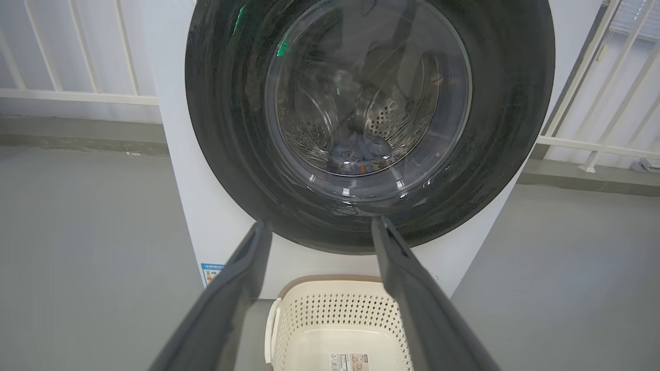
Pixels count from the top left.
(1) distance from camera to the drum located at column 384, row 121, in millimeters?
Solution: 390
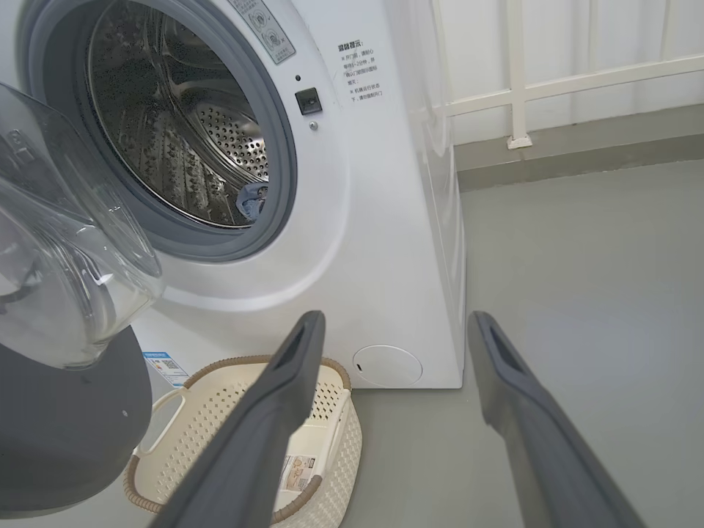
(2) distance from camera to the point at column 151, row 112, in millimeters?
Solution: 622
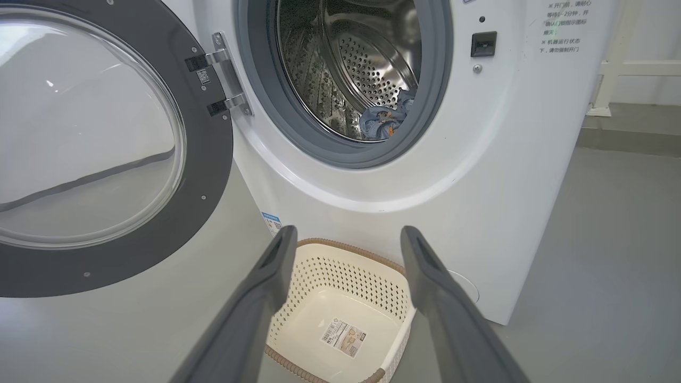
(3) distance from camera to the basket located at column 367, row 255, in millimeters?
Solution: 472
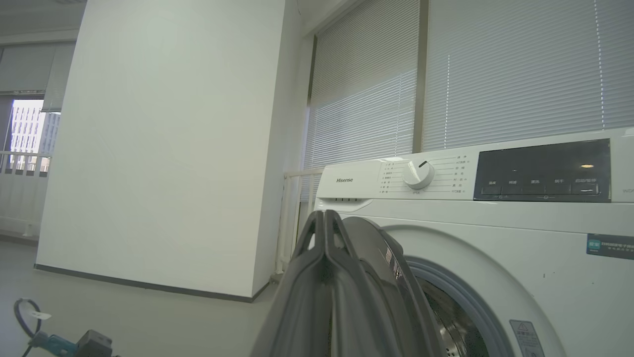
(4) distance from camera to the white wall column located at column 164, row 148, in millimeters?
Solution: 1470
